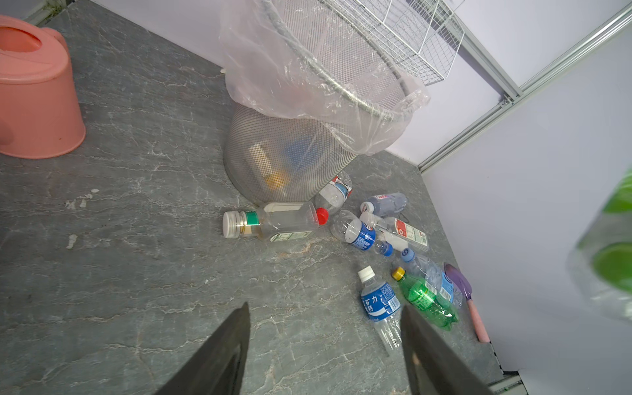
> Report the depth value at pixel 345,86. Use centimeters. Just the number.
24.0
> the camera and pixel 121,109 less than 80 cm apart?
Yes
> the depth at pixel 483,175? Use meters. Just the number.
0.834
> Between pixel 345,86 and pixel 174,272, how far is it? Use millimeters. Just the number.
322
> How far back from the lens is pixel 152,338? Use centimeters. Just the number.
26.8
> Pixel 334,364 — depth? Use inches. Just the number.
14.6
